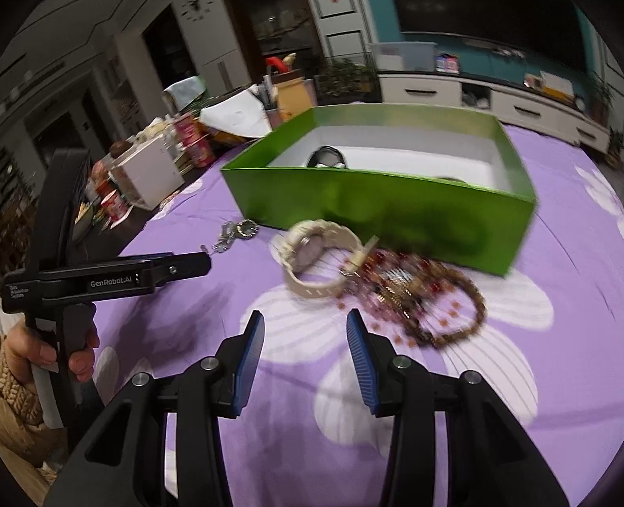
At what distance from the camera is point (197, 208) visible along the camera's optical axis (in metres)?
0.34

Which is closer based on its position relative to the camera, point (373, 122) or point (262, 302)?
point (262, 302)

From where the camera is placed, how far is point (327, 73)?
158.9cm

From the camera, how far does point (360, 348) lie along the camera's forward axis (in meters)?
0.09

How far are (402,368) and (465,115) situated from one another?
0.31 metres

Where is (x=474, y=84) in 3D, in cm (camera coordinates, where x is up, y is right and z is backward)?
(119.9, 116.1, -113.8)

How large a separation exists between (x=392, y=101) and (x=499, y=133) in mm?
1680

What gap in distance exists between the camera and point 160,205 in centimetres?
40.7

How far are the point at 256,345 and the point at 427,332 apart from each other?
105mm

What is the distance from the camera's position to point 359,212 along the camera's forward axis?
0.18m

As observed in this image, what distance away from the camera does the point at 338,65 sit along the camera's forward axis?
1.53 metres

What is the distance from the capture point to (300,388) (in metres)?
0.14

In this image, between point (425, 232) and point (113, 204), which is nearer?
point (425, 232)

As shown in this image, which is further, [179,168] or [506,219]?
[179,168]

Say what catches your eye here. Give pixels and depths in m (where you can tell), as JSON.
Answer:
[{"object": "bracelets", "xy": [430, 298]}, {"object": "cream watch", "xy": [319, 254], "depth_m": 0.211}, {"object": "box", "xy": [382, 202], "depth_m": 0.167}, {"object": "knitted sleeve", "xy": [17, 396]}]

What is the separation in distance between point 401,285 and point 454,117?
243 mm

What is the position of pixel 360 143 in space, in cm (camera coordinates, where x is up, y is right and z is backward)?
(17.0, 7.5, -35.0)

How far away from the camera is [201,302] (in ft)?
0.69
